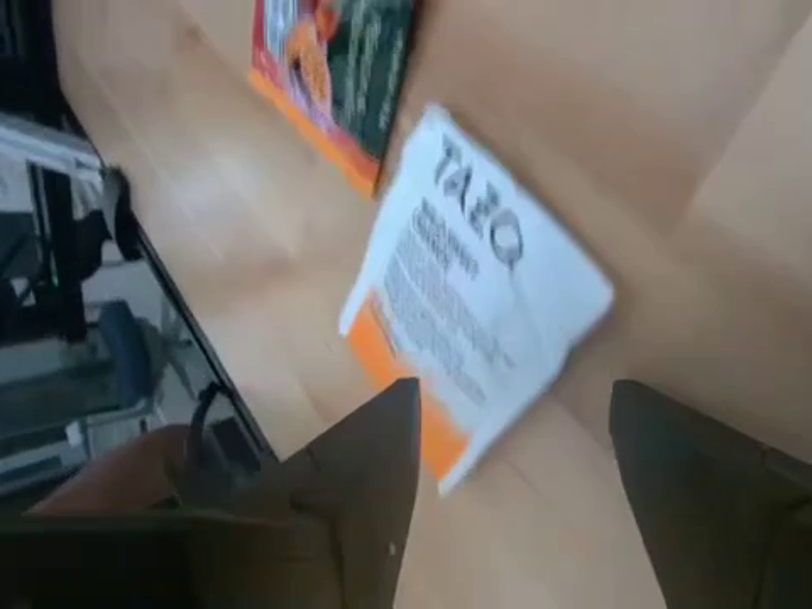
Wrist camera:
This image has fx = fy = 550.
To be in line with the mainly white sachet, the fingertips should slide 0.4 inches left.
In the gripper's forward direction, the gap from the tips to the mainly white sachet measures 1.0 inches.
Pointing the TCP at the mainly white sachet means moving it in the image up.
